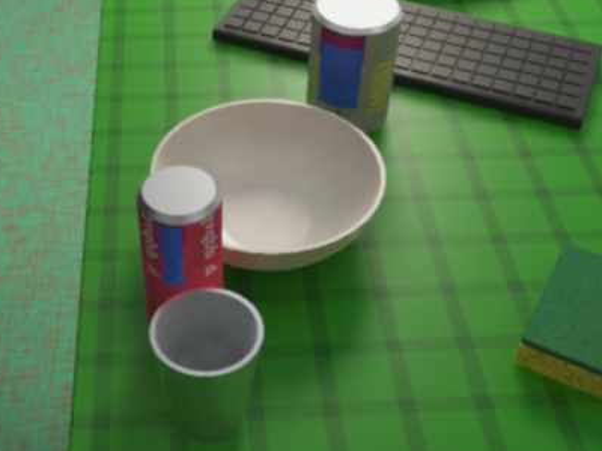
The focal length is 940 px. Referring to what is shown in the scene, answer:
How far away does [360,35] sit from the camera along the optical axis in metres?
0.757

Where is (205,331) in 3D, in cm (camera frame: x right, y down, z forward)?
(-6.1, 6.8, 59.7)

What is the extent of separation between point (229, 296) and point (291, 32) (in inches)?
16.30

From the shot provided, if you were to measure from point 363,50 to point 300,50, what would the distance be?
147 mm

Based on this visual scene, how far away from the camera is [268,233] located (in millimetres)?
733

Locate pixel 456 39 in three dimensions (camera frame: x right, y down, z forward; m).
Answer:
(0.150, -0.179, 0.920)

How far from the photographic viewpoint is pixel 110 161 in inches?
31.18

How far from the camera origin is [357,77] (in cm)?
78.5

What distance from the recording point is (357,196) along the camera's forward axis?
2.428ft

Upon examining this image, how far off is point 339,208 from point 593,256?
0.191m

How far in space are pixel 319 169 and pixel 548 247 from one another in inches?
7.45

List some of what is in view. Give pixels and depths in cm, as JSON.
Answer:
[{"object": "can", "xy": [354, 54], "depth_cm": 76.9}, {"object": "cup", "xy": [206, 345], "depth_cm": 60.5}, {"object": "sponge", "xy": [589, 322], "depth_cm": 65.4}]

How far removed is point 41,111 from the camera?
190.8 cm

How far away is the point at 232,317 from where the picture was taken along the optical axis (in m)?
0.586

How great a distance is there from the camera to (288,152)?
78.1 cm
